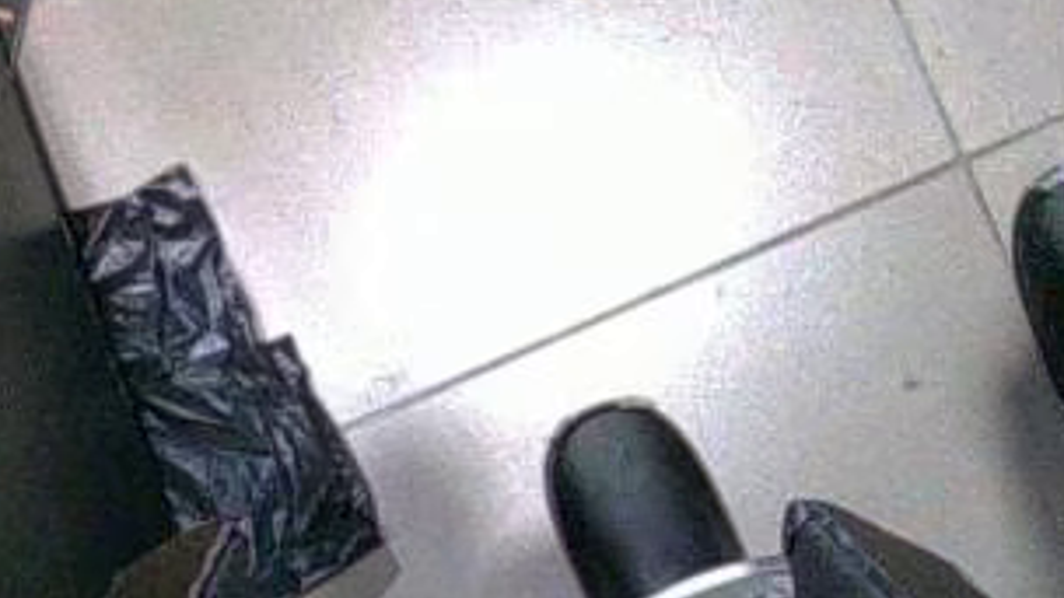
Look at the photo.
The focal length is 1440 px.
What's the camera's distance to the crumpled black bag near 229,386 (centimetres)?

66.2 centimetres.

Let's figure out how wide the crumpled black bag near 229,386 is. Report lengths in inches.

3.1 inches.

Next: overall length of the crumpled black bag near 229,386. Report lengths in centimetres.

20.2 centimetres.

